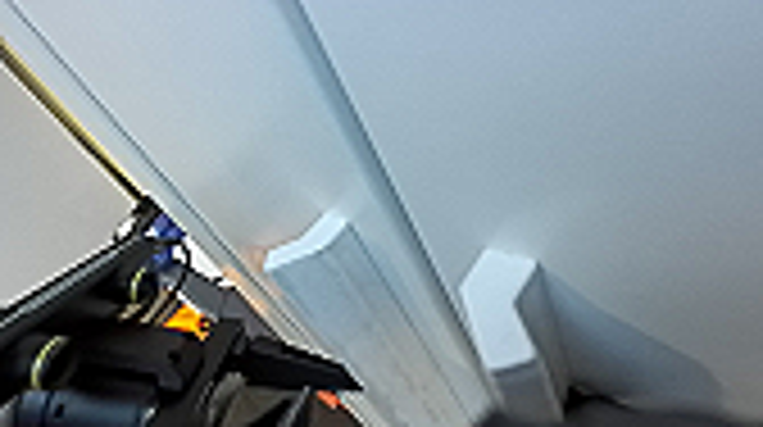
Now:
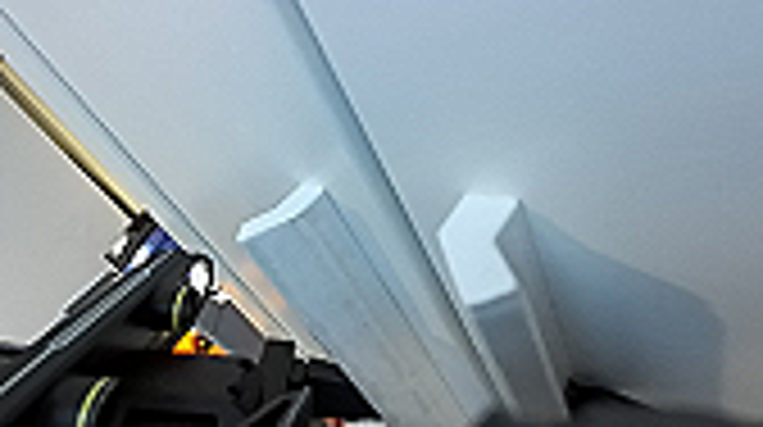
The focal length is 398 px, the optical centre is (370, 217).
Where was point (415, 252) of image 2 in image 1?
[438, 288]
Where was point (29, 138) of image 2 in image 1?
[31, 112]
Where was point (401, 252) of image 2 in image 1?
[426, 288]
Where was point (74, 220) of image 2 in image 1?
[78, 198]
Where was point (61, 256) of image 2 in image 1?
[65, 234]
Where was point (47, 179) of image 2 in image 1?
[51, 157]
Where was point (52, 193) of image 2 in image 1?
[56, 170]
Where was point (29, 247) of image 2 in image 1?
[34, 224]
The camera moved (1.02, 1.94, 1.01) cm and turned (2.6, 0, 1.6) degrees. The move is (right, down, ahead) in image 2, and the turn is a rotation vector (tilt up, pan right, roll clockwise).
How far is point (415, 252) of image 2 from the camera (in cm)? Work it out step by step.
Same point in image 1: (438, 288)
Lens distortion: small
Without the rotation = (438, 288) rotated by (-2.6, 0, -1.6) degrees = (441, 305)
Shift in y = 305 − 252 = 53 px
Pixels from centre = 305 − 217 = 88 px
Depth = (focal length × move down − pixels from centre × move ahead) ÷ shift = (398 × 1.94 − 88 × 1.01) ÷ 53 = (772.12 − 88.88) ÷ 53 = 683.24 ÷ 53 = 12.9 cm
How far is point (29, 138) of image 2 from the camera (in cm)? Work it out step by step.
Same point in image 1: (31, 112)
Lens distortion: small
Without the rotation = (31, 112) rotated by (-2.6, 0, -1.6) degrees = (32, 140)
Shift in x = 32 − 29 = 3 px, too small to triangulate
Depth ≈ 163.8 cm
